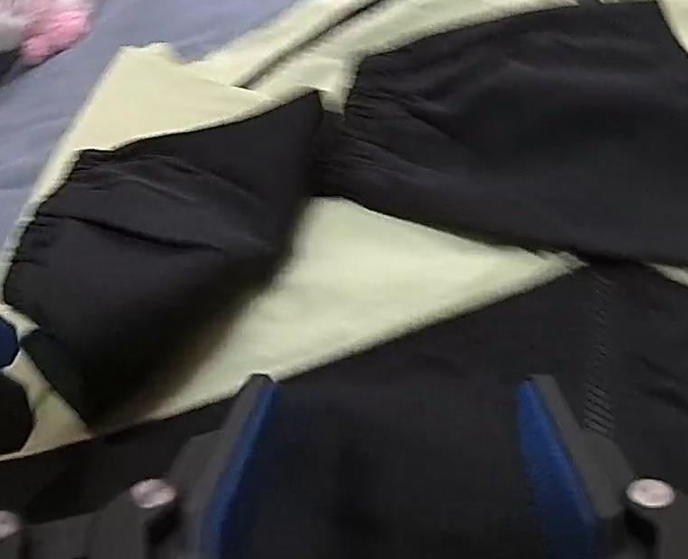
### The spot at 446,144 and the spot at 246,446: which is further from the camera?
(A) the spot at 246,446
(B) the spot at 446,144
B

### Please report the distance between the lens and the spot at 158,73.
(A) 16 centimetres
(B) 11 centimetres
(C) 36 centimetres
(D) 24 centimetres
C

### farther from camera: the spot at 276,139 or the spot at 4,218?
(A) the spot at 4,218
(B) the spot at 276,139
A

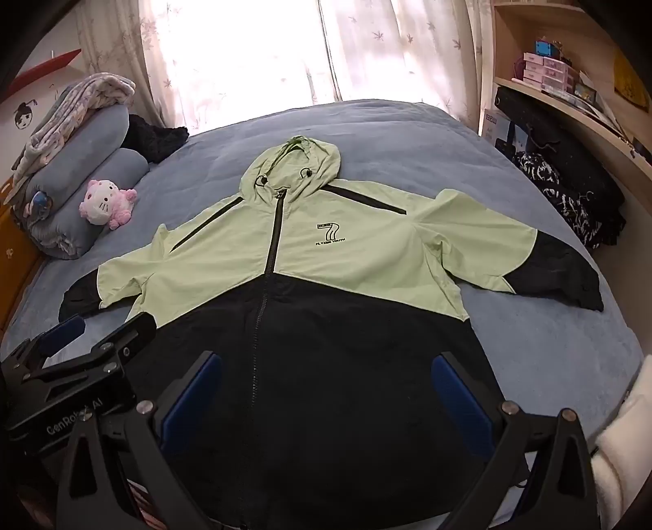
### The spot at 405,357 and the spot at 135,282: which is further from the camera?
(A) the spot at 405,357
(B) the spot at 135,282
B

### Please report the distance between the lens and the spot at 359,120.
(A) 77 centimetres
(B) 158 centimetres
A

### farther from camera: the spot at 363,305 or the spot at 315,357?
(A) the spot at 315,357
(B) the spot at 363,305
B

